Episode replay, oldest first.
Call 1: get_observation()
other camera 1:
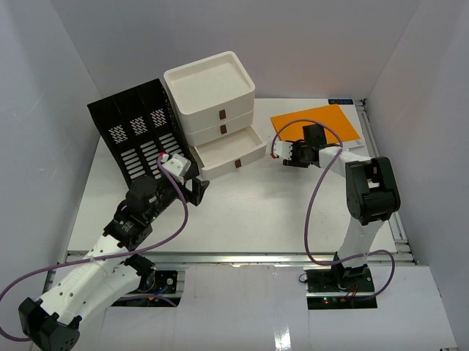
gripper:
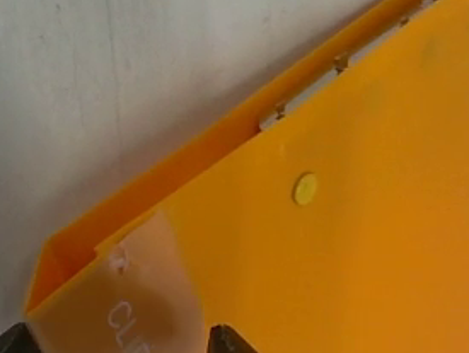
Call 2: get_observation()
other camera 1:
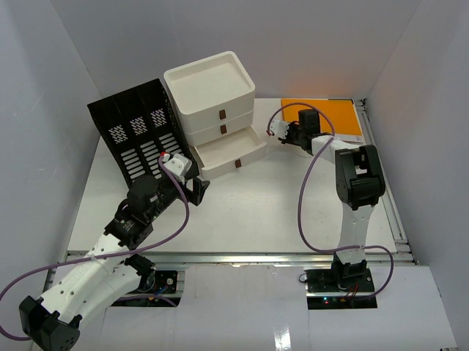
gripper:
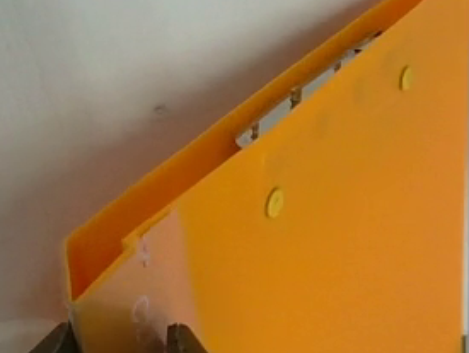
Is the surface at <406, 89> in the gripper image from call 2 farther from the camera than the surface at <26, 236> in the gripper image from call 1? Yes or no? Yes
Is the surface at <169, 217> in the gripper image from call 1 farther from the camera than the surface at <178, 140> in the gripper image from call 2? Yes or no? No
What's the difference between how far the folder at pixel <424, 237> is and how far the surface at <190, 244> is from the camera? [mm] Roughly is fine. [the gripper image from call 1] 74 mm
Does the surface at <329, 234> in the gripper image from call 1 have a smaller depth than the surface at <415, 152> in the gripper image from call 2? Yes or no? Yes
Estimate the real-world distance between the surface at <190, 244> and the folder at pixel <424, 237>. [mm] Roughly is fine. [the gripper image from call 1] 100 mm
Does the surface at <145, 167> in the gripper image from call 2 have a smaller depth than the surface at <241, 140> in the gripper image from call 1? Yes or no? No
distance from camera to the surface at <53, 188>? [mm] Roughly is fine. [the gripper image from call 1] 145 mm
